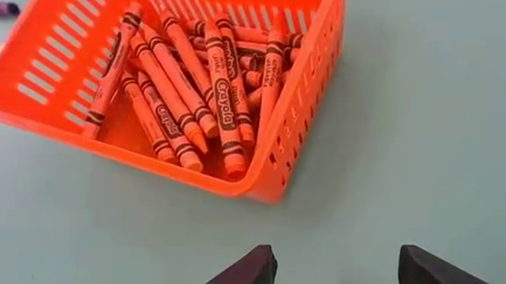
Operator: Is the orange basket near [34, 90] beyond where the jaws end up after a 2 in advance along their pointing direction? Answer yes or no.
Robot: Yes
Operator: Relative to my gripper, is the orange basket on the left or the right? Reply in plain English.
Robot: Horizontally, the orange basket is offset from the gripper to the left.
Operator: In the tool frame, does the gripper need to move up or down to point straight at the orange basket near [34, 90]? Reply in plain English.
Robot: To aim directly at the orange basket near [34, 90], the end effector must shift, in its own frame, up.
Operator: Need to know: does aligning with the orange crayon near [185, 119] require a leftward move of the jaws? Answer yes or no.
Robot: Yes
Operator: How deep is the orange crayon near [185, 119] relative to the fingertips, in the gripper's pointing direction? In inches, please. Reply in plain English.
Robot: Looking down the gripper's axis, the fingertips are behind the orange crayon near [185, 119] by 3.5 in.
